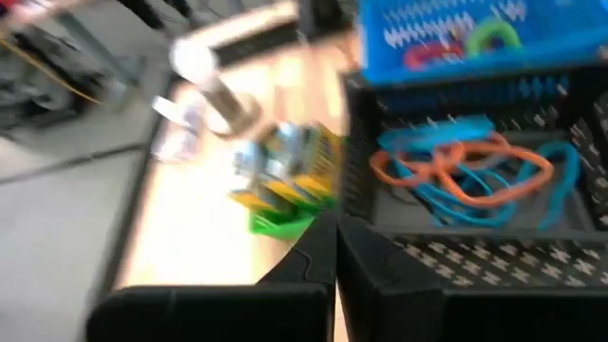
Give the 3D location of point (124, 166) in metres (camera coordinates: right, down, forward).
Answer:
(-1.195, -0.048, 2.009)

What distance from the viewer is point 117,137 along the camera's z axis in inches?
87.50

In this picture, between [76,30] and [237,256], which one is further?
[76,30]

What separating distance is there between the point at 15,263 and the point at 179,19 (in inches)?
91.04

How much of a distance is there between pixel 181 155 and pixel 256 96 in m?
0.172

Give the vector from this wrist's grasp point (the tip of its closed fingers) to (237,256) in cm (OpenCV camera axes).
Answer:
(-10.1, 9.1, 29.7)

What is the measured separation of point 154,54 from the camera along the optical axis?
272.3 centimetres

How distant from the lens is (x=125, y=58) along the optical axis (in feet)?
9.349

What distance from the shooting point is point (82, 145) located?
232.1cm

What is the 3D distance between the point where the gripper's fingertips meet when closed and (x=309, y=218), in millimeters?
269

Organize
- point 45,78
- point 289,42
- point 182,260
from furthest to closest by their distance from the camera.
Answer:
1. point 45,78
2. point 289,42
3. point 182,260

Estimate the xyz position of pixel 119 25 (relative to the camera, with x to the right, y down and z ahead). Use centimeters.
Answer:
(-207.3, -164.6, 336.5)

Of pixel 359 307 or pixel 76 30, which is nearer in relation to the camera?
pixel 359 307

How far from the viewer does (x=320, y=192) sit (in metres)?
0.339

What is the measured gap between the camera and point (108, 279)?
443mm

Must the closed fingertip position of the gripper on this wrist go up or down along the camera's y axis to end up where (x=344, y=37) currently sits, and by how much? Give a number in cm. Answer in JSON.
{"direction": "up", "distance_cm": 27.7}

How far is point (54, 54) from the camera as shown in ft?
8.334

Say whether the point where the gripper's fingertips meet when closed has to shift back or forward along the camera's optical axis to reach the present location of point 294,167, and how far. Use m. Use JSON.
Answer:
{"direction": "forward", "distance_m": 0.220}

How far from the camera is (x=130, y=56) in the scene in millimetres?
2850

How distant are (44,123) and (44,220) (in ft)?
4.007

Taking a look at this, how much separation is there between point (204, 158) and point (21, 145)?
3151mm

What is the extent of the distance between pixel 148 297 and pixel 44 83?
3.091 m

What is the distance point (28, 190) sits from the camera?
2248 millimetres

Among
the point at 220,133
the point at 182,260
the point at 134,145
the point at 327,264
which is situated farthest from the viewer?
the point at 134,145

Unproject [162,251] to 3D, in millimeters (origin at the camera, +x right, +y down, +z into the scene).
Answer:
(-213, 115, 454)

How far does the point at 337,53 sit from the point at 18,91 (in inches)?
111.30

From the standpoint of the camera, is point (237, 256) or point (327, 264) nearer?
point (327, 264)
